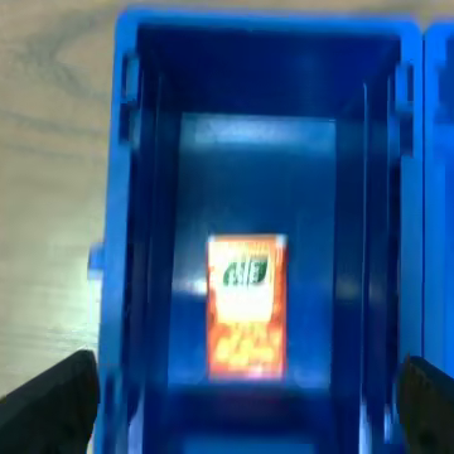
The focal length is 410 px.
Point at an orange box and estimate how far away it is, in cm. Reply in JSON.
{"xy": [246, 257], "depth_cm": 17.6}
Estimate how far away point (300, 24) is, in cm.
13.2
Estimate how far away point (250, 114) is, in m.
0.207
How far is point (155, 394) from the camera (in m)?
0.174
